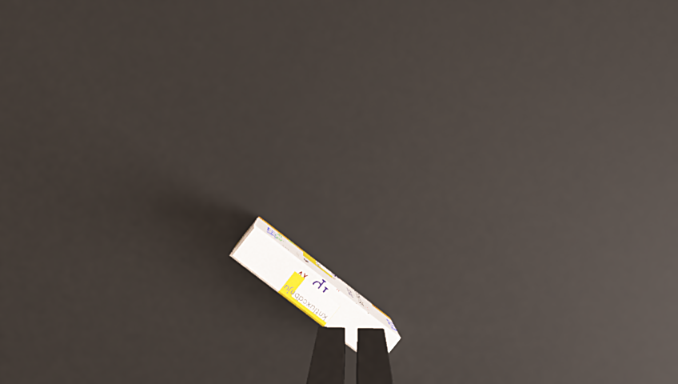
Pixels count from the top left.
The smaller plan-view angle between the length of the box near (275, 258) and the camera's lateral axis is 39 deg.
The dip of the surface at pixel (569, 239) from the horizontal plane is 0 deg.
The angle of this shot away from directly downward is 6 deg.
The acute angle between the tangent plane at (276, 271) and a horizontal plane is 0 deg.
